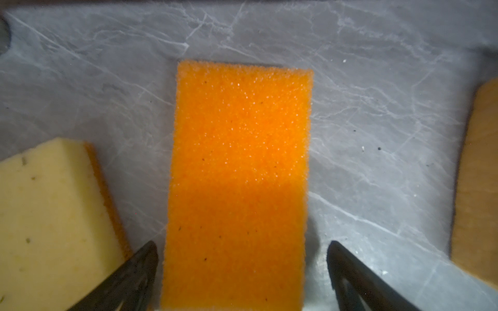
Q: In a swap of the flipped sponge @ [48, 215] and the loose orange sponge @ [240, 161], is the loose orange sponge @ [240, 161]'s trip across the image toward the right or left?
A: Left
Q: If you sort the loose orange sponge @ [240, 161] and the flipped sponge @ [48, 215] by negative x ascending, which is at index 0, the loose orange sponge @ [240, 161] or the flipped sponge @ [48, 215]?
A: The loose orange sponge
